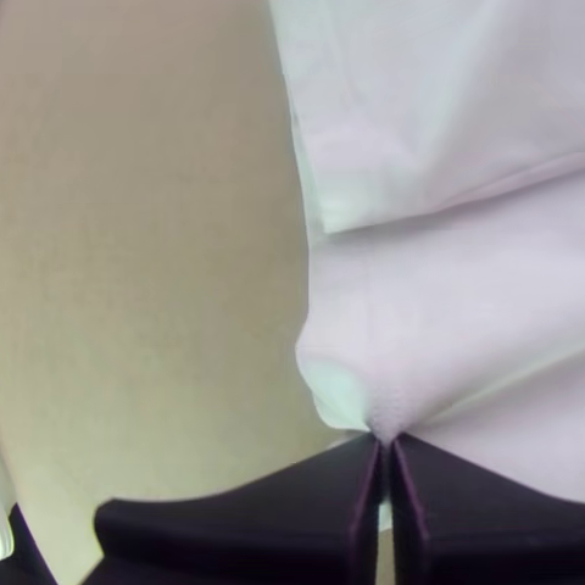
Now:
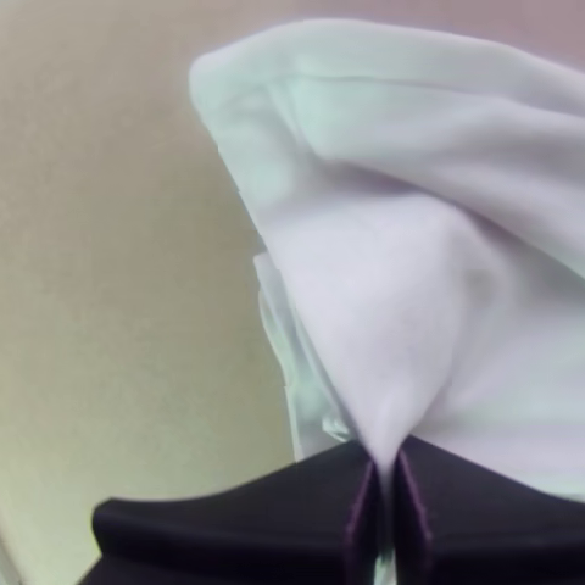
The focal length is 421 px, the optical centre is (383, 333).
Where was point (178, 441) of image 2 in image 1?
[174, 86]
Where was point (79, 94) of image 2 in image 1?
out of view
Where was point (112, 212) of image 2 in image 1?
out of view
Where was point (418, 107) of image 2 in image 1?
out of view
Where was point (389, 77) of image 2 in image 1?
out of view
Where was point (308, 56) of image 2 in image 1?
out of view
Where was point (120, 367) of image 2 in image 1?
[141, 49]
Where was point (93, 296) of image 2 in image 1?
[133, 14]
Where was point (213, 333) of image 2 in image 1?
[219, 10]
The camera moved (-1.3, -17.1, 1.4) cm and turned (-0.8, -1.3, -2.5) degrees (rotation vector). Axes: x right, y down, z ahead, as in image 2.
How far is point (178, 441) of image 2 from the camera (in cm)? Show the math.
Match in image 1: (174, 86)
Lens distortion: too large to triangulate
Estimated depth ≈ 14.8 cm
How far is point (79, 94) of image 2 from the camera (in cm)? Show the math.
Match in image 1: out of view, so can't triangulate
Estimated depth ≈ 12.1 cm
